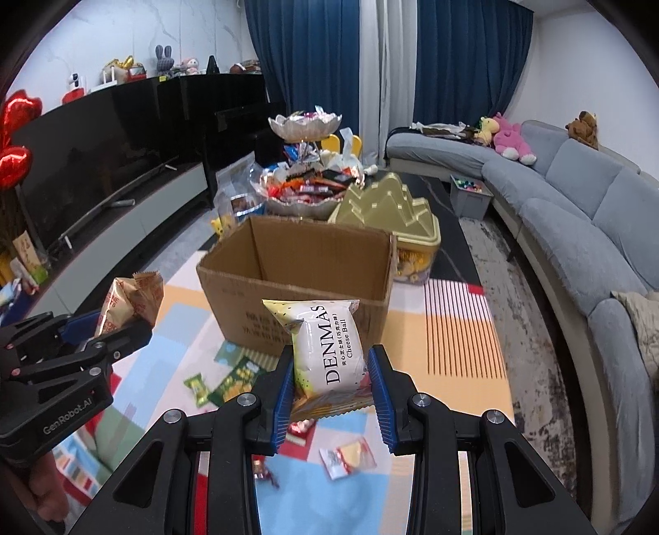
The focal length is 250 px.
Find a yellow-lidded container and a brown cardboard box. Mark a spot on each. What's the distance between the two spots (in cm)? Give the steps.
Yellow-lidded container: at (387, 207), depth ~ 41.1 cm
Brown cardboard box: at (280, 259), depth ~ 41.5 cm
Gap in the image plane ~ 20.1 cm
Depth gap = 41.5 - 41.1 = 0.4 cm
Total distance = sqrt(gap in the image plane**2 + depth gap**2) = sqrt(20.1**2 + 0.4**2) = 20.1 cm
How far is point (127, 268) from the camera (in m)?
1.06
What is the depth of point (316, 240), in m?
0.37
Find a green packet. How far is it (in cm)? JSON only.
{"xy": [241, 380], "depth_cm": 32.0}
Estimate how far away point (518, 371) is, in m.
0.70
